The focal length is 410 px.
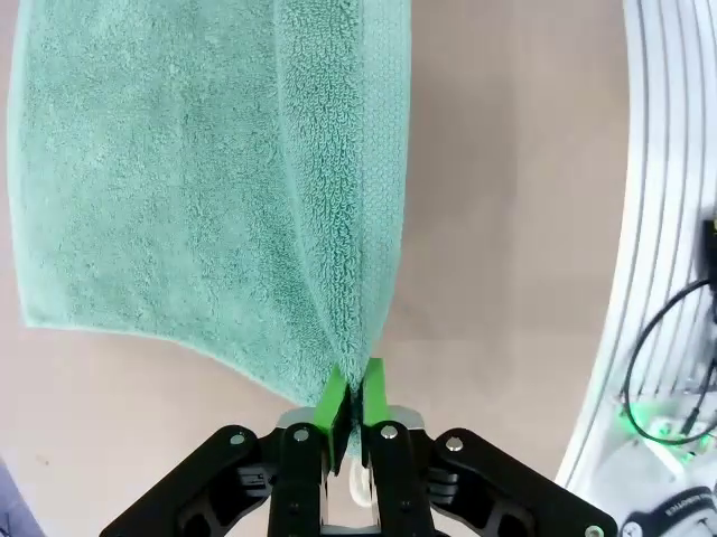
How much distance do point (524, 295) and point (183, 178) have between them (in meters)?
0.21

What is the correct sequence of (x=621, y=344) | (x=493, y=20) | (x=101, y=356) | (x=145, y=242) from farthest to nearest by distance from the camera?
(x=621, y=344) → (x=101, y=356) → (x=145, y=242) → (x=493, y=20)

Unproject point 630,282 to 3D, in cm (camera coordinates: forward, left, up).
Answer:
(35.5, -28.2, -0.8)

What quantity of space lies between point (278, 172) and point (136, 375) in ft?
0.60

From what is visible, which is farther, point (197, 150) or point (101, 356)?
point (101, 356)

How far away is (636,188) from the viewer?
329mm

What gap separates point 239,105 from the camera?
0.670 ft

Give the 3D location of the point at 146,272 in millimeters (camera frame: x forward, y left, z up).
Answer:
(238, 136, 2)

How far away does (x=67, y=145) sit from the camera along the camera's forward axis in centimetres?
21.7

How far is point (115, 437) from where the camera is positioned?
28.4 centimetres

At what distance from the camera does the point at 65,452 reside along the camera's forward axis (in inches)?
11.79

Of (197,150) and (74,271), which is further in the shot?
(74,271)

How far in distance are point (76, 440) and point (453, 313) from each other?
0.35 metres

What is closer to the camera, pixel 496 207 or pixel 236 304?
pixel 496 207

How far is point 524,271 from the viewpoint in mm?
224

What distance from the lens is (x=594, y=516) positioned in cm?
6.7

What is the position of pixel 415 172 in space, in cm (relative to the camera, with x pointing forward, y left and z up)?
(21.4, -3.1, 5.5)

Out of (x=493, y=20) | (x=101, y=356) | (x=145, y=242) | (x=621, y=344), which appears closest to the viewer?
(x=493, y=20)

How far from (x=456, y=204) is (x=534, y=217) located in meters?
0.05

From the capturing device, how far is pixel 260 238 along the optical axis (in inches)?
8.77

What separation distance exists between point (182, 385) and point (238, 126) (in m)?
0.18

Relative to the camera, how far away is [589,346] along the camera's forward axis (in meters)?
0.23

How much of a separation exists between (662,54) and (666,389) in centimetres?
38.8
